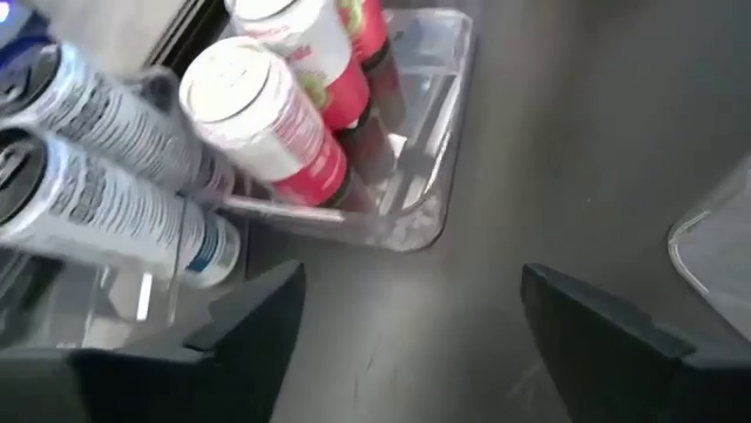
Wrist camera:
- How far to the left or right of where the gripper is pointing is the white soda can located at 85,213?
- About 15.6 cm to the left, I think.
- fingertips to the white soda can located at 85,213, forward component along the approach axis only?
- 7.8 cm ahead.
